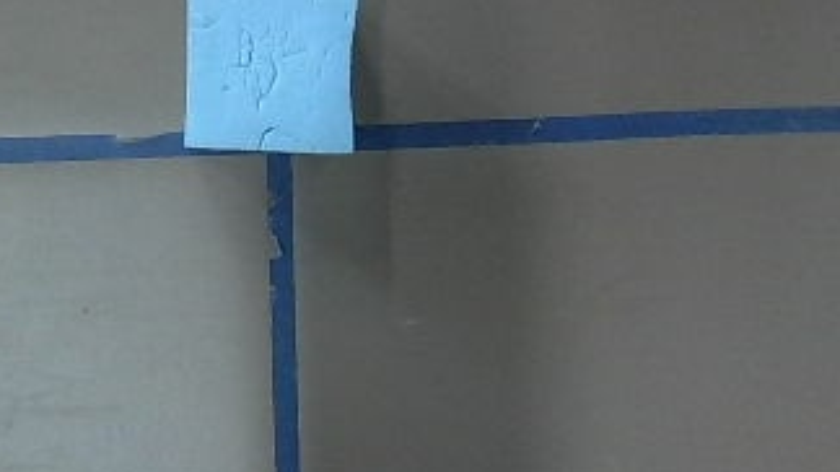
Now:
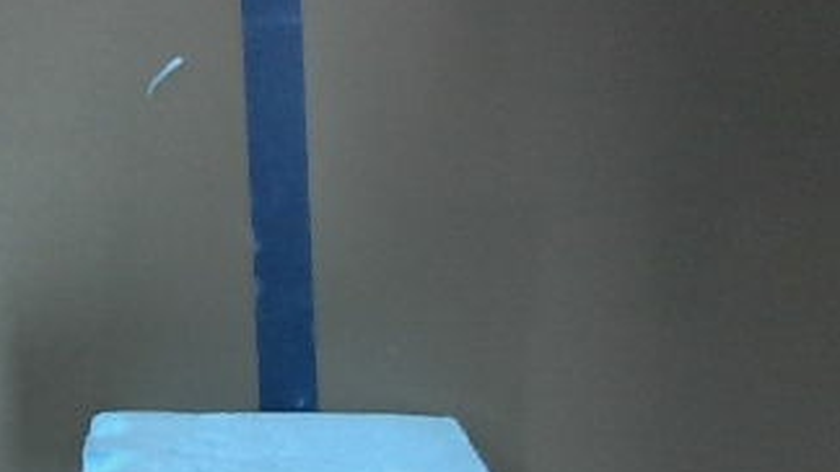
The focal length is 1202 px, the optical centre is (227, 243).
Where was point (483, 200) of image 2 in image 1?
out of view
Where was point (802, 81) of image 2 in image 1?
out of view
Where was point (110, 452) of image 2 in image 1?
out of view
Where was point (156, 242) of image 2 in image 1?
out of view
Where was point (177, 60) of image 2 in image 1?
out of view
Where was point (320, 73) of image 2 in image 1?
out of view
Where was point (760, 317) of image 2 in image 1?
out of view
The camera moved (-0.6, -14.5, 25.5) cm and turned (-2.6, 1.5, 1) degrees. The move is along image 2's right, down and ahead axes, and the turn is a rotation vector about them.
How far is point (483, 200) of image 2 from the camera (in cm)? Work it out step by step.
Same point in image 1: out of view, so can't triangulate
Depth by eye ≈ 19.7 cm
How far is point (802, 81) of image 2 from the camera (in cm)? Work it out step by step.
Same point in image 1: out of view, so can't triangulate
Depth by eye ≈ 19.5 cm
